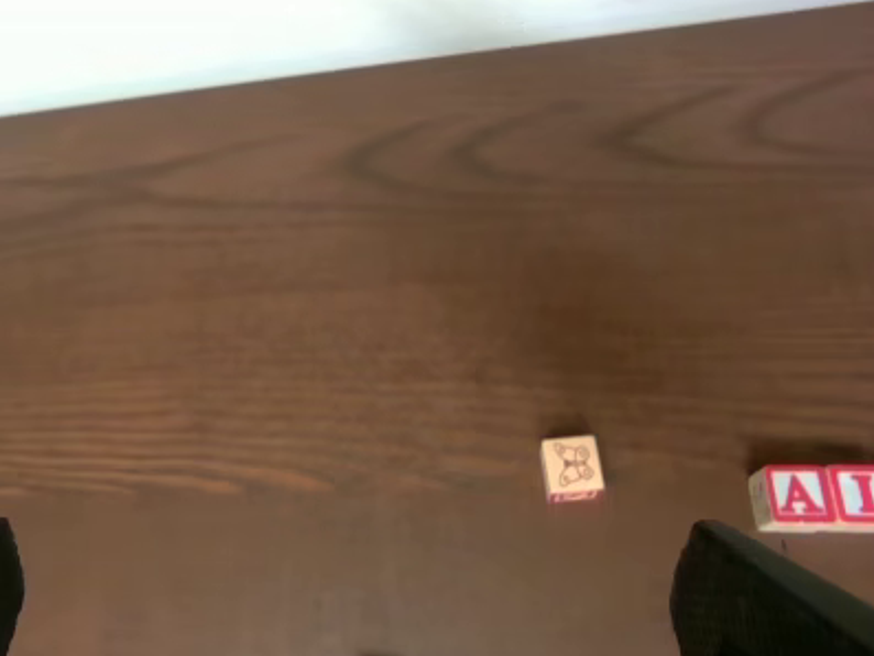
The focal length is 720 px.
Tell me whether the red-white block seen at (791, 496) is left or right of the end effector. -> right
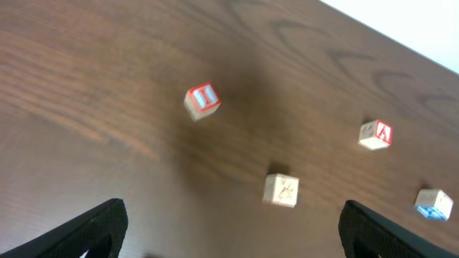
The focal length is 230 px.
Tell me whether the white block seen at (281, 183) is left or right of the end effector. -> right
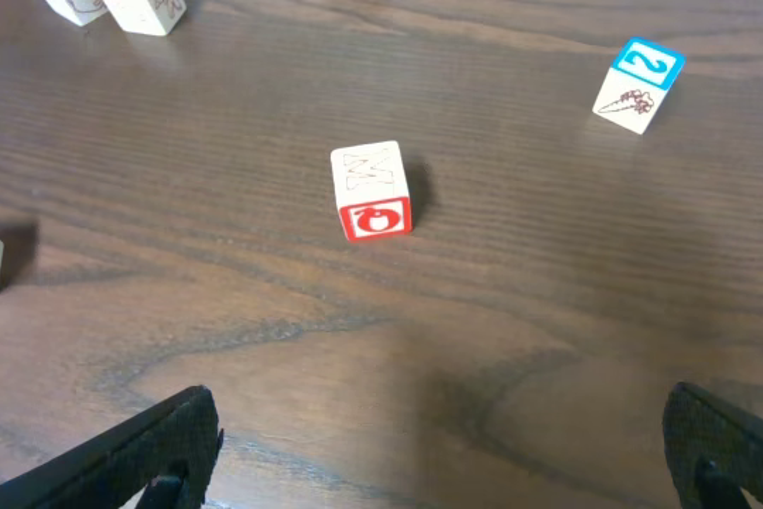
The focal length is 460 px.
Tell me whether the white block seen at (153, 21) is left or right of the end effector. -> left
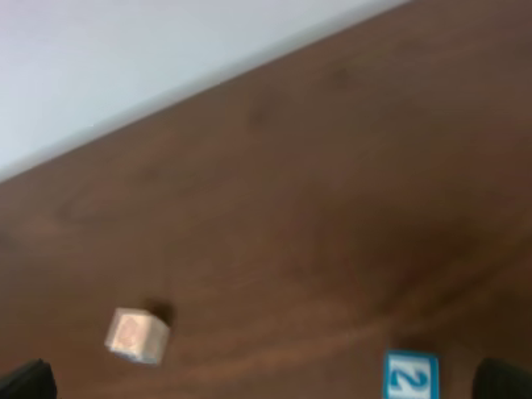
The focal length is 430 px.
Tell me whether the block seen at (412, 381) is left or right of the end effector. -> right
